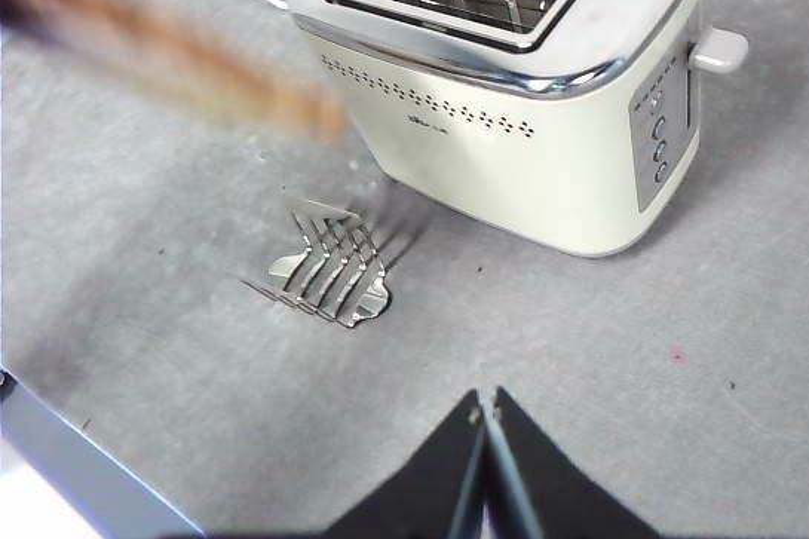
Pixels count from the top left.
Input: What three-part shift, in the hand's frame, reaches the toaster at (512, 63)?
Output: 13 millimetres right, 50 millimetres up and 261 millimetres forward.
